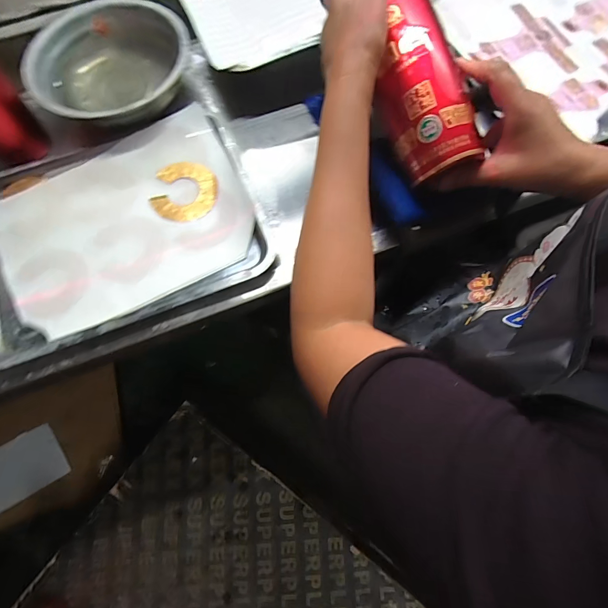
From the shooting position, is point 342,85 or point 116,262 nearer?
point 342,85

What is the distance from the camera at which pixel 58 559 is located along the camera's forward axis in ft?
1.926

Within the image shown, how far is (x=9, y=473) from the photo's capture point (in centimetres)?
78.2

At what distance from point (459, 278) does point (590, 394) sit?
1.103 ft

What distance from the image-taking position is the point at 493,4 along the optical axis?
578 millimetres

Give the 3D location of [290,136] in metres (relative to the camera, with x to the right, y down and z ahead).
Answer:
(-0.020, -0.221, 0.466)

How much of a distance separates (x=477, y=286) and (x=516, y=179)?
10.6 cm

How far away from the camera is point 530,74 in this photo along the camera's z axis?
483mm

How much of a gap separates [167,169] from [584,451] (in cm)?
47.7

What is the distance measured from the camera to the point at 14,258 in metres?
0.388

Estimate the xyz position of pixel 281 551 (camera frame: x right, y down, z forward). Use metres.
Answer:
(-0.044, 0.473, 0.598)

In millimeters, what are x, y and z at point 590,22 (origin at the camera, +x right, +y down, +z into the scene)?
(403, -394, 516)

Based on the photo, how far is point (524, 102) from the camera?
12.63 inches

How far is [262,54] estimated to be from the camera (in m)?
0.664

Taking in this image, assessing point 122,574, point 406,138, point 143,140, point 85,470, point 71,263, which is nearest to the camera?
point 406,138

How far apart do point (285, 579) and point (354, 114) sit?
0.736 m

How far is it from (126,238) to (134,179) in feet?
0.283

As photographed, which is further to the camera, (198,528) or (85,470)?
(85,470)

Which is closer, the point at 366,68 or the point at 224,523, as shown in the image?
the point at 366,68

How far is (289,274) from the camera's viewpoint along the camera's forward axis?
38.9cm

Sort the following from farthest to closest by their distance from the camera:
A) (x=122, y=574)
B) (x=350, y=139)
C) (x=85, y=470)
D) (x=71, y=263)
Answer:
(x=85, y=470), (x=122, y=574), (x=71, y=263), (x=350, y=139)

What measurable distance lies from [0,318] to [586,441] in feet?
1.678

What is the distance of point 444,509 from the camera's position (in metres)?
0.133
